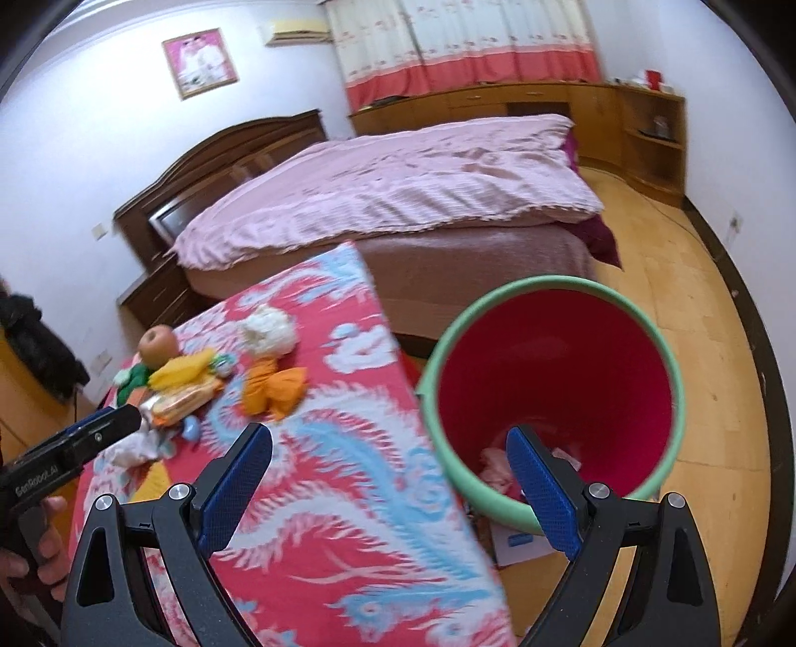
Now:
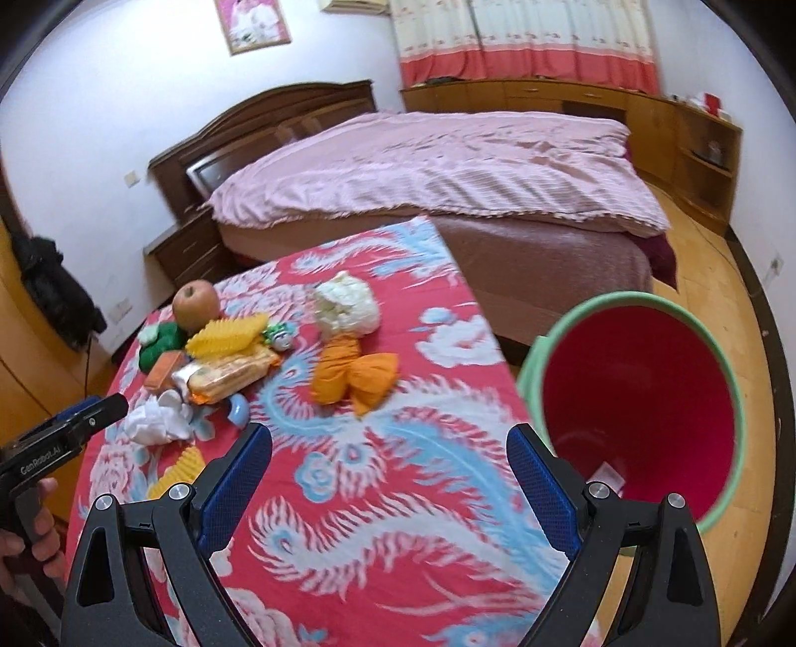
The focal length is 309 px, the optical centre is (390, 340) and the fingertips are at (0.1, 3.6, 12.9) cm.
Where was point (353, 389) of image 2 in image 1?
[272, 400]
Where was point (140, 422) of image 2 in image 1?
[117, 448]
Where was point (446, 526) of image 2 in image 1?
[340, 506]
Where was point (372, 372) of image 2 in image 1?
[283, 384]
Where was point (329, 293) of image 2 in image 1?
[251, 324]
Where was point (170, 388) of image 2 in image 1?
[140, 418]
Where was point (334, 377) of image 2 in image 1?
[255, 391]
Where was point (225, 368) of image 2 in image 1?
[178, 395]
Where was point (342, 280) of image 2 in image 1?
[262, 312]
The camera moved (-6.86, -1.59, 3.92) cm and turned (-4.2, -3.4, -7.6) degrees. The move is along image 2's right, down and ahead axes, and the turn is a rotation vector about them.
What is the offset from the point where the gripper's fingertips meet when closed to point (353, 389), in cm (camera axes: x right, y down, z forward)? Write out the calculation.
Same point in image 1: (272, 400)
Lens distortion: too large to triangulate
Estimated depth ≈ 22.8 cm
Right of the camera = (x − centre x) × depth ÷ focal length = (353 − 390) × 22.8 ÷ 309 = -2.7 cm
Down from the camera = (y − centre y) × depth ÷ focal length = (389 − 340) × 22.8 ÷ 309 = 3.6 cm
From the fingertips = (right, down, depth) − fingertips = (-2.7, 3.6, 22.8) − (0.1, 3.6, 12.9) = (-2.8, 0.0, 9.9) cm
Would the fingertips close on that exact spot? no
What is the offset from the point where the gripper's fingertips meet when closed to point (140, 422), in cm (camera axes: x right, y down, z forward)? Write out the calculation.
Same point in image 1: (117, 448)
Lens distortion: too large to triangulate
Estimated depth ≈ 21.7 cm
Right of the camera ≈ -24.3 cm
Down from the camera ≈ 7.9 cm
From the fingertips = (right, down, depth) − fingertips = (-24.3, 7.9, 21.7) − (0.1, 3.6, 12.9) = (-24.4, 4.3, 8.8) cm
Would the fingertips close on that exact spot? no
